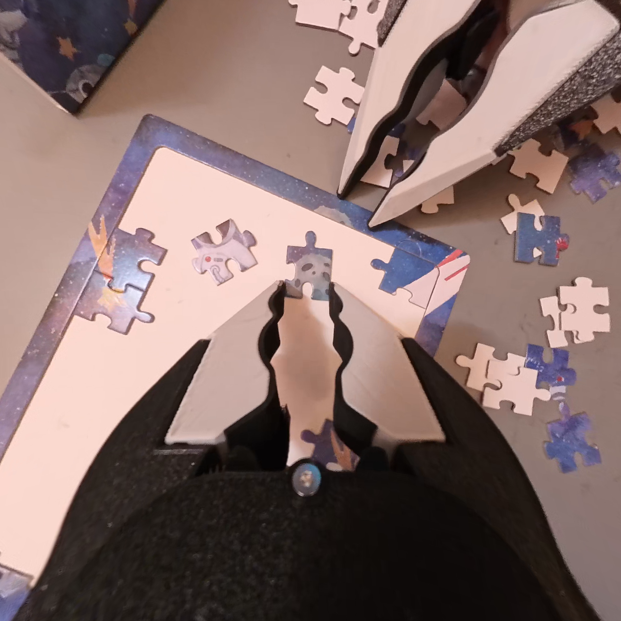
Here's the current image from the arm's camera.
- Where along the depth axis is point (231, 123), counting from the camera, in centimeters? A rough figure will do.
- about 16 centimeters
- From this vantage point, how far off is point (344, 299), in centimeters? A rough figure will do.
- about 12 centimeters
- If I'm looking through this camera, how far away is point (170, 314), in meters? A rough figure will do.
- about 0.15 meters
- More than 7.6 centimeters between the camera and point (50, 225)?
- yes
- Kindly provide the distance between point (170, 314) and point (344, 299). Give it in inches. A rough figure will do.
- about 4 inches
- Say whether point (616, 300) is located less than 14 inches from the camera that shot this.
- yes
